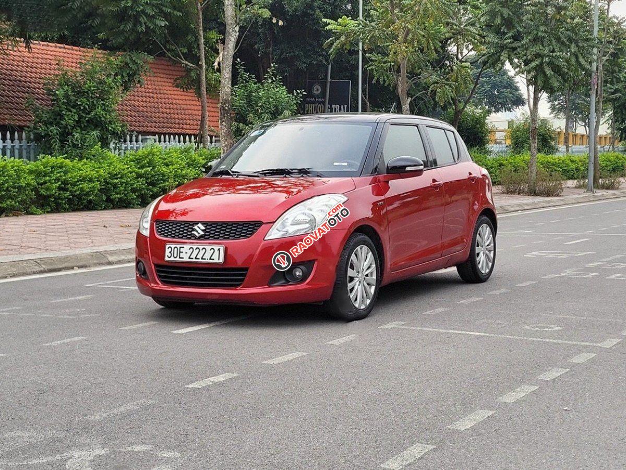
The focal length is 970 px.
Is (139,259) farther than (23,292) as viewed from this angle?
No

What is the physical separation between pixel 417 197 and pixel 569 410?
3838 mm

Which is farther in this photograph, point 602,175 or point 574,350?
point 602,175

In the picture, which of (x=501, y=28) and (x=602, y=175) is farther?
(x=602, y=175)

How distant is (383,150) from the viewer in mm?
8469

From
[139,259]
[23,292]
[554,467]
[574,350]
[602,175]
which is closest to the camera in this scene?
[554,467]

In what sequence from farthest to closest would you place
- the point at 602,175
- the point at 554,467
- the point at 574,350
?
the point at 602,175
the point at 574,350
the point at 554,467

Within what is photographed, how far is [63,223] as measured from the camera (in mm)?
15719

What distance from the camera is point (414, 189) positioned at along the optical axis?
8.64 metres

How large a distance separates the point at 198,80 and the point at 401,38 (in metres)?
11.0

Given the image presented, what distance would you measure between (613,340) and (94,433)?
158 inches

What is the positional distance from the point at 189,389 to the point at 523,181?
25.4m

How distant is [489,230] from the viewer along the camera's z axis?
10305 millimetres

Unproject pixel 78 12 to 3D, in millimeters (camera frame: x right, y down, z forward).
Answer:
(-5795, -5499, 23906)

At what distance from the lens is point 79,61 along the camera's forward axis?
23203 millimetres

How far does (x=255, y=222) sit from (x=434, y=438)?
3.11m

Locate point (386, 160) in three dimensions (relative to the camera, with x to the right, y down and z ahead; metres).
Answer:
(0.65, -0.66, 8.49)

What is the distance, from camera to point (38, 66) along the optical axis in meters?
29.2

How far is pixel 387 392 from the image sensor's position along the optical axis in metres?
5.41

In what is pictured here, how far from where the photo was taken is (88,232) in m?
14.5

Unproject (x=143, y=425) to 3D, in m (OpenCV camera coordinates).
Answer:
(-0.83, 0.93, 4.74)

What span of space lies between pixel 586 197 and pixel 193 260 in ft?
79.2

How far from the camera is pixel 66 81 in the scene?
22047mm
